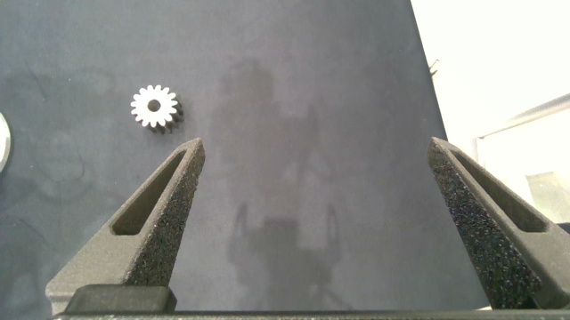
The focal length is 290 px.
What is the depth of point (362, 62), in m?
0.395
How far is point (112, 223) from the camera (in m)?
0.079
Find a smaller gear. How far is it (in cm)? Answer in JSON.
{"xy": [157, 110], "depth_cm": 34.1}
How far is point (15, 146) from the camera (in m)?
0.331
